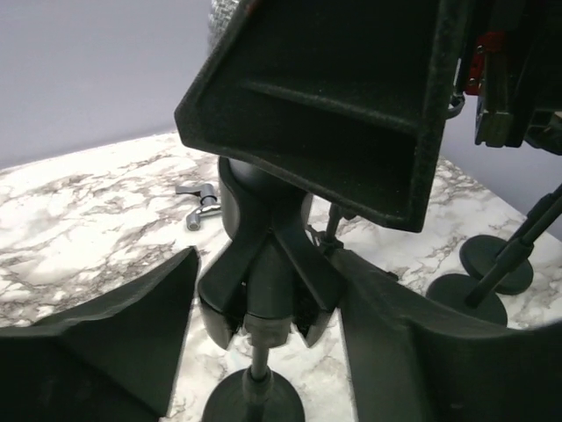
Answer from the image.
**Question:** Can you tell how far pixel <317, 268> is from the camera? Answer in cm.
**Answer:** Around 12.0 cm.

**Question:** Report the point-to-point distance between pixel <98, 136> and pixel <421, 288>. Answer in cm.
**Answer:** Approximately 63.9 cm.

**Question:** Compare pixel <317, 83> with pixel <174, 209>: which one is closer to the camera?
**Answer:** Pixel <317, 83> is nearer.

